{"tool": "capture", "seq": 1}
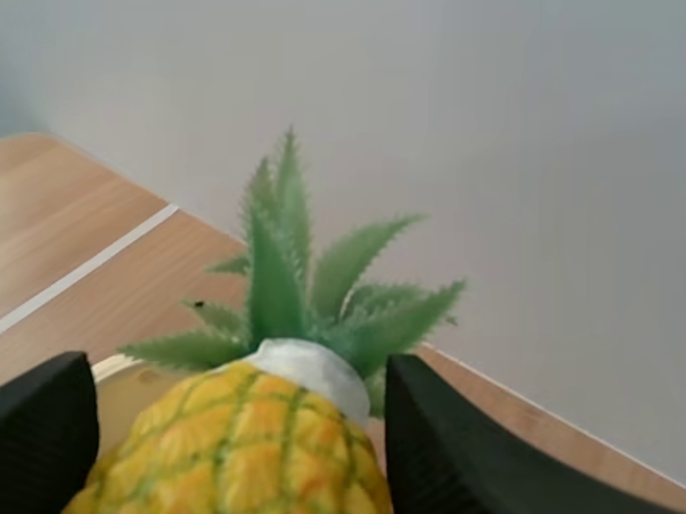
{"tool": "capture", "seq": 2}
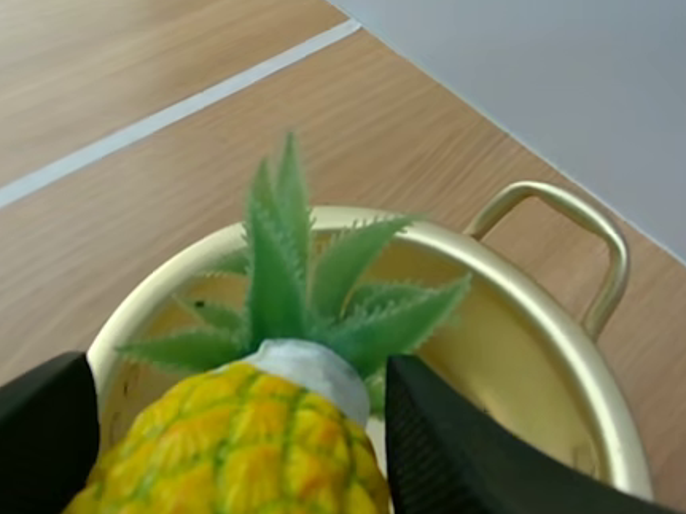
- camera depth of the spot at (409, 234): 22 cm
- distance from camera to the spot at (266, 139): 34 cm
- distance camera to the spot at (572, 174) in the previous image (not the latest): 31 cm
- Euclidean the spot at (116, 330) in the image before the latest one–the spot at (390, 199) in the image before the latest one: 22 cm
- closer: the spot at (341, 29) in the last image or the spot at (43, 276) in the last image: the spot at (43, 276) in the last image
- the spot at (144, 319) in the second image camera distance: 19 cm
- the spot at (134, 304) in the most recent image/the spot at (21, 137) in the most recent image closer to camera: the spot at (134, 304) in the most recent image
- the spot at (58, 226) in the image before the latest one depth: 52 cm
